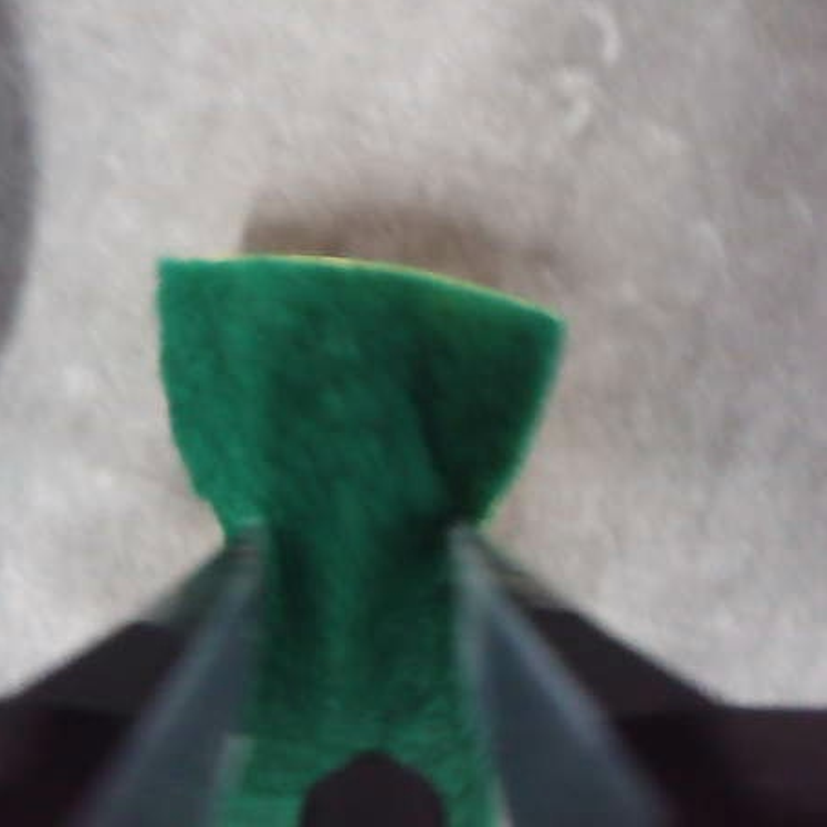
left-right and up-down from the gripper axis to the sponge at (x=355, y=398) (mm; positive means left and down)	[1, -25]
